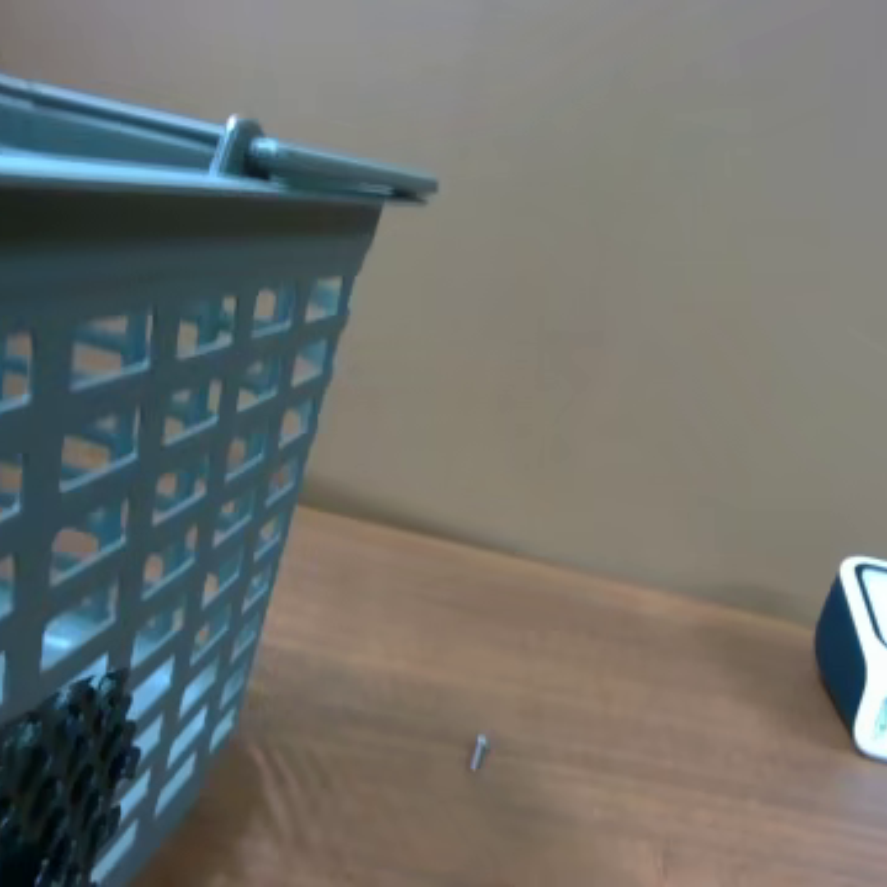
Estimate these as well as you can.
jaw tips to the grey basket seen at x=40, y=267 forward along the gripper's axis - 1.9 inches.
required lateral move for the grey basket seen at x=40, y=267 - Left.
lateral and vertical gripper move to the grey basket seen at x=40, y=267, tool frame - 2.8 inches to the left / 1.7 inches up.
